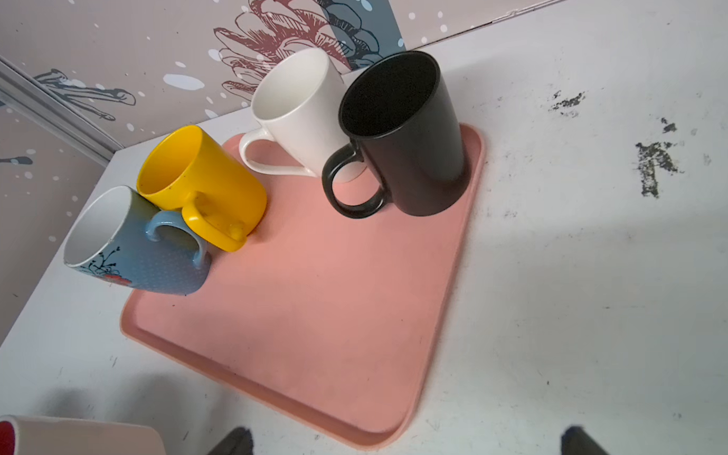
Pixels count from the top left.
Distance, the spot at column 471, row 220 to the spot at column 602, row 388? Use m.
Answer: About 0.146m apart.
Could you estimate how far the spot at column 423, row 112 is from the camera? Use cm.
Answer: I'd say 23.5cm.
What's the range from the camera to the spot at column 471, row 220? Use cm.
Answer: 29.0cm, roughly.
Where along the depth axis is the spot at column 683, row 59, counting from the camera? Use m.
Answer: The spot at column 683, row 59 sits about 0.264m away.
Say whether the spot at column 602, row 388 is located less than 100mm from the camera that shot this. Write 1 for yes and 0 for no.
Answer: 0
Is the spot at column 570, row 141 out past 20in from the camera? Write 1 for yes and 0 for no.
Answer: 0
